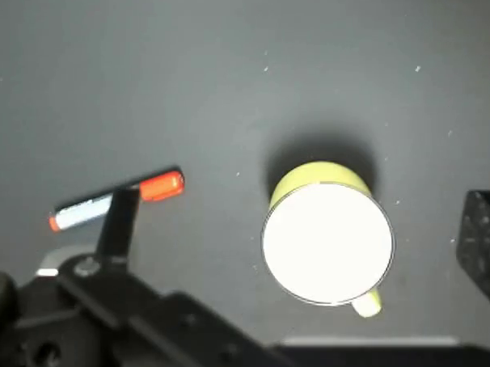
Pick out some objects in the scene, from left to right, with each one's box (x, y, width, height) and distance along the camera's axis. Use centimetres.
1. red marker: [49, 170, 135, 62]; 51.7 cm
2. yellow mug: [260, 162, 135, 156]; 42.9 cm

